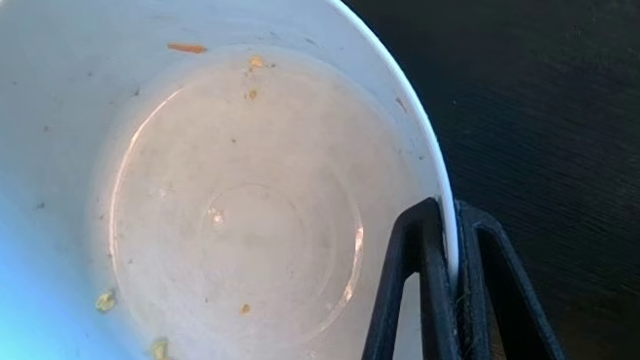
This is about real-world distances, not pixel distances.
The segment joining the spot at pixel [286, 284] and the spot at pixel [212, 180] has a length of 3.7 cm.
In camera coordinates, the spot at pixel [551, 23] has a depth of 19.1 cm.
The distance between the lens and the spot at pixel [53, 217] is 17.8 cm.
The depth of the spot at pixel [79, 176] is 18.1 cm.
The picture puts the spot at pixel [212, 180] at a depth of 18.5 cm.
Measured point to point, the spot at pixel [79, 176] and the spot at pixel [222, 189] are 3.8 cm apart.
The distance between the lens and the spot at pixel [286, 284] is 18.0 cm.
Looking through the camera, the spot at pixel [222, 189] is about 18.5 cm away.
